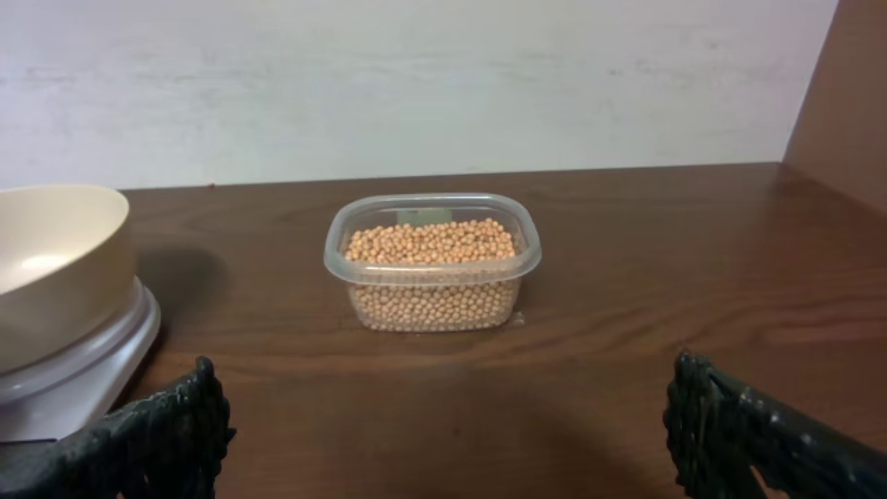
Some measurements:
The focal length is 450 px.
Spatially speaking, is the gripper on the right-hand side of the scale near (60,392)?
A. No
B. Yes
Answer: B
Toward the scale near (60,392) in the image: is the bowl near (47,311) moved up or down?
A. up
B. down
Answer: B
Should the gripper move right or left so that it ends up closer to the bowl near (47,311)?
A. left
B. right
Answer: A
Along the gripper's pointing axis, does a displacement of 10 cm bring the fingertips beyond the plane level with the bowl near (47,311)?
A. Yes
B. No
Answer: B
